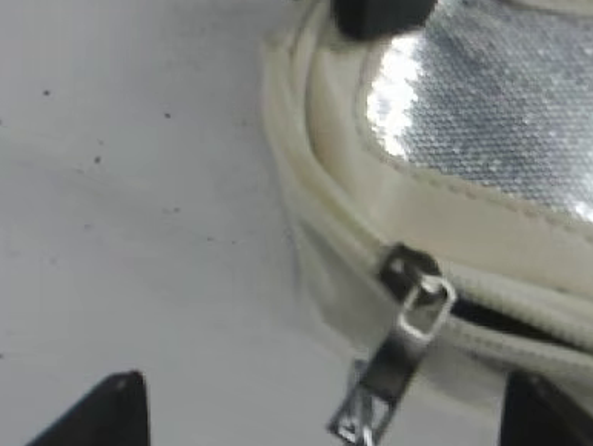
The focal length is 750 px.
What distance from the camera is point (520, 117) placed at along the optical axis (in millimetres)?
127

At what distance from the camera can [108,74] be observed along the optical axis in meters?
0.276

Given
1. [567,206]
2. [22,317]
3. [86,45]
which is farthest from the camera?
[86,45]

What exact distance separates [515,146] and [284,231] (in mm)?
143

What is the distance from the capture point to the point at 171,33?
28.2cm

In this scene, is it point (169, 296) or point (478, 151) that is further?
point (169, 296)

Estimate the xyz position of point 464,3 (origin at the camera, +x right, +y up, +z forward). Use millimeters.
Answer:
(30, 39, 133)

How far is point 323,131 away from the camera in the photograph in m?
0.125

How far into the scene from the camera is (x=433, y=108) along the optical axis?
12.8 cm

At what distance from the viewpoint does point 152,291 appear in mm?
255

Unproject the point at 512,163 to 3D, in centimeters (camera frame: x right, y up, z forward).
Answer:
(3.6, 1.0, 12.5)

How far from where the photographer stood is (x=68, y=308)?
0.829ft

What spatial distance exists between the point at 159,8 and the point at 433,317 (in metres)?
0.205

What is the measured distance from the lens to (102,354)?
24.9 cm

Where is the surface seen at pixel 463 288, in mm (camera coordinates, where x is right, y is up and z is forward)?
(26, -10, 117)

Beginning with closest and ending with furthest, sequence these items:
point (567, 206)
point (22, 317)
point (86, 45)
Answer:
point (567, 206)
point (22, 317)
point (86, 45)

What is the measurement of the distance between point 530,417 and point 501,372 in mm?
25

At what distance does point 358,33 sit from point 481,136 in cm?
2.7

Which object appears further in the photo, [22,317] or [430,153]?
[22,317]

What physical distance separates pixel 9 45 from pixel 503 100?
209mm

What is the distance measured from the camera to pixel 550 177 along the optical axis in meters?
0.124

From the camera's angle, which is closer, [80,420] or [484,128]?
[80,420]
